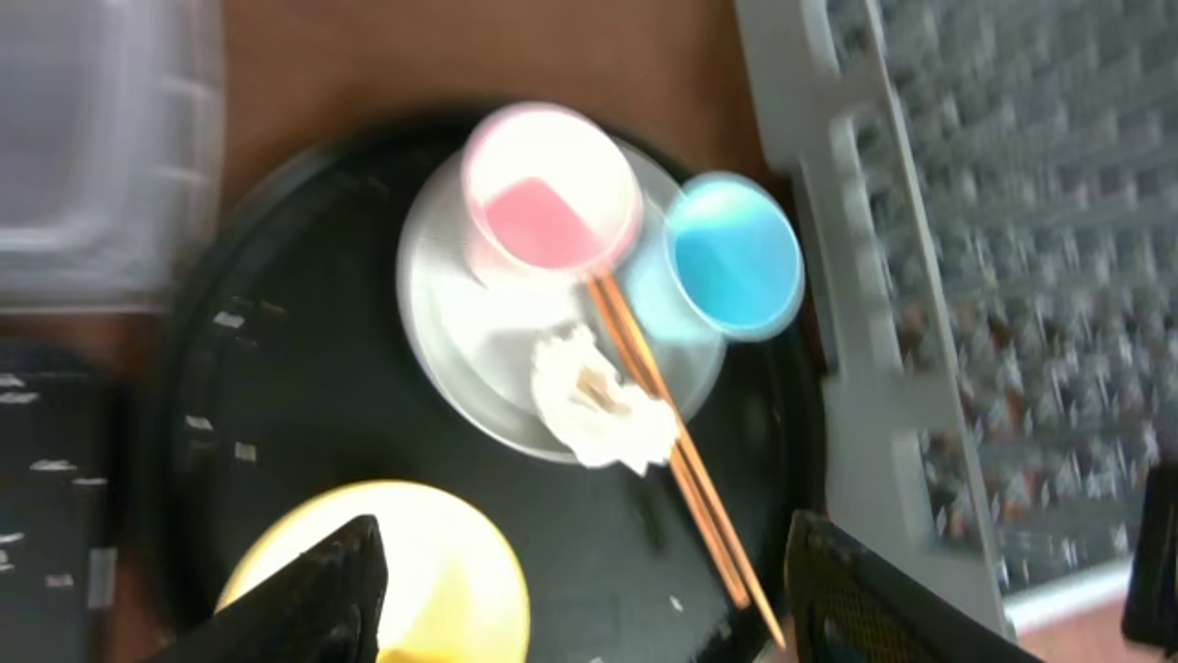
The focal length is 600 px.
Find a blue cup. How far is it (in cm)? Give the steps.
Pixel: (713, 273)
Endpoints: (626, 264), (800, 252)
Size in the image = sqrt((800 - 626)^2 + (264 - 252)^2) = 174 px
Actual size: about 9.3 cm
Depth = focal length * actual size / size in the image = 600 * 9.3 / 174 = 32.1 cm
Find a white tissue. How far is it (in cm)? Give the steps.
Pixel: (615, 424)
Endpoints: (564, 442), (619, 383)
Size in the image = sqrt((619 - 564)^2 + (442 - 383)^2) = 81 px
Actual size: about 4.2 cm
Depth = focal length * actual size / size in the image = 600 * 4.2 / 81 = 31.1 cm
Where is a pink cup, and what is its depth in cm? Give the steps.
Pixel: (549, 185)
Endpoints: (552, 105), (552, 284)
Size in the image = 284 - 105 = 179 px
Actual size: about 8.1 cm
Depth = focal length * actual size / size in the image = 600 * 8.1 / 179 = 27.2 cm
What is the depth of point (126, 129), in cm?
28.6
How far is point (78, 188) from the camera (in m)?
0.28
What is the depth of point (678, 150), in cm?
40.4
